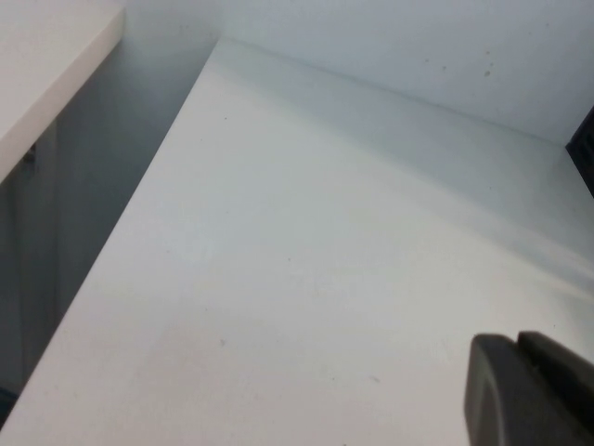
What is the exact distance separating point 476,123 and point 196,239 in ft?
1.181

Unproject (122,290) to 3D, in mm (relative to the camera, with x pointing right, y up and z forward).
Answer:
(-86, -30, 283)

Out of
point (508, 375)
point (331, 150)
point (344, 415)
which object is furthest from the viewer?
point (331, 150)

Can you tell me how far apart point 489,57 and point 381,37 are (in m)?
0.106

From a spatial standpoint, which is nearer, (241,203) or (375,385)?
(375,385)

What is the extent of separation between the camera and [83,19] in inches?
19.69

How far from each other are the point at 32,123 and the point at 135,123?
0.820 ft

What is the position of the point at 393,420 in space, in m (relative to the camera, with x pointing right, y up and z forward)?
(0.048, -0.092, 0.272)

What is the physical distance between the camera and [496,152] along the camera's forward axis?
1.737ft

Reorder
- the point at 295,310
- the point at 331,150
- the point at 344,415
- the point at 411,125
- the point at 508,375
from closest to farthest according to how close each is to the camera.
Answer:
1. the point at 508,375
2. the point at 344,415
3. the point at 295,310
4. the point at 331,150
5. the point at 411,125

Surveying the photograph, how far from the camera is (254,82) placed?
50.0 cm

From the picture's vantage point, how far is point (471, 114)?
583mm

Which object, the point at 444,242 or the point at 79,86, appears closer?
the point at 444,242

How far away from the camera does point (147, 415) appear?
0.779ft

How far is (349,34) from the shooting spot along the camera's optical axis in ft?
1.790

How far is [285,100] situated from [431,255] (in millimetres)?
198

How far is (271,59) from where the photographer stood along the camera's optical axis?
21.48 inches

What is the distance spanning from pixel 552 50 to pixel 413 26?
0.134 metres

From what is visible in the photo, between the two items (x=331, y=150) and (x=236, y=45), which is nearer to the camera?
(x=331, y=150)

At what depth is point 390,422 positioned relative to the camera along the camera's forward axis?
0.889ft

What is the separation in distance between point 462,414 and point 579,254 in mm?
214

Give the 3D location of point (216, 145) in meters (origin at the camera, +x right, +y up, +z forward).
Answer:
(-0.056, 0.062, 0.408)

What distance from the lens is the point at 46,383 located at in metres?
0.235
